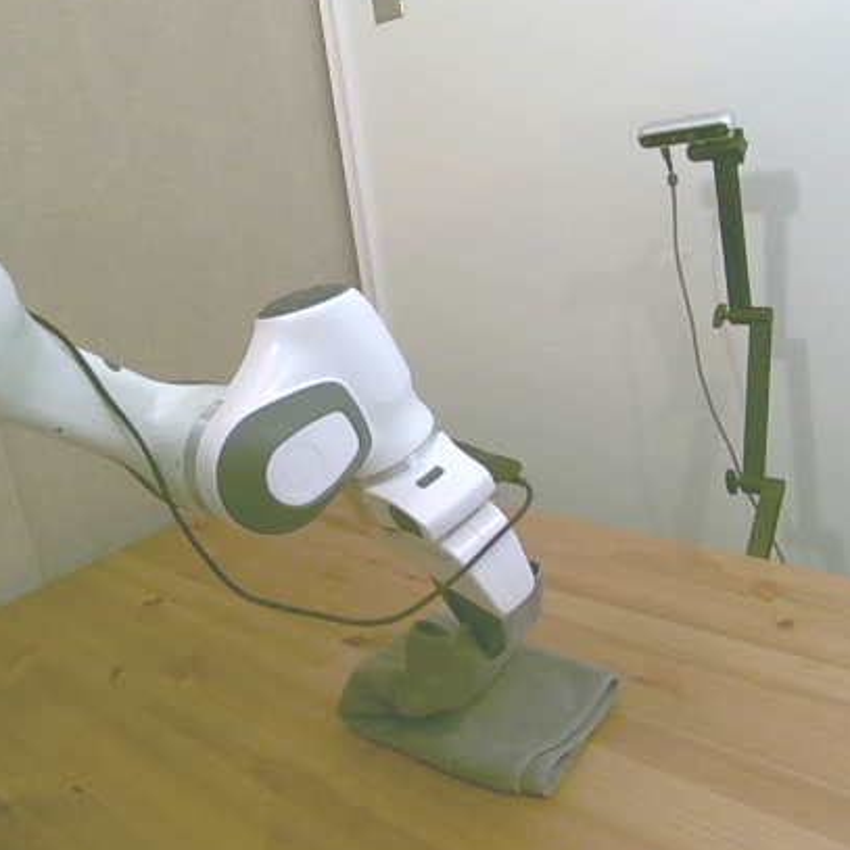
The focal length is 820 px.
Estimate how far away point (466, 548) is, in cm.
55.7
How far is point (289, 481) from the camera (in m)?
0.511
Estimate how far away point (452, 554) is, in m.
0.558
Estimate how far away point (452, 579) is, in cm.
61.6
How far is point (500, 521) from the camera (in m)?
0.568
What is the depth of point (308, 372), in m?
0.536
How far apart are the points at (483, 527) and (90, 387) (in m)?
0.281
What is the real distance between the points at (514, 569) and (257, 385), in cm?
21.7
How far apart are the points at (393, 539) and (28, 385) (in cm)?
31.1
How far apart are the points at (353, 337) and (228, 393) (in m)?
0.090
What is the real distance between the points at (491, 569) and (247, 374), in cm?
21.0
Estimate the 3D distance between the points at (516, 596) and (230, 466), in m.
0.219
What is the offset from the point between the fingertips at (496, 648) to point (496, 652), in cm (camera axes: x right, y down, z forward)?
-0.1, 0.0, -1.0
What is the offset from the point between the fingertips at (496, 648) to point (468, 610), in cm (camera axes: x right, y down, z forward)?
-2.5, -4.4, -4.2
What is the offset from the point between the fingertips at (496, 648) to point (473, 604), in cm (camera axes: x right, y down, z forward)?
-2.2, -4.9, -4.2
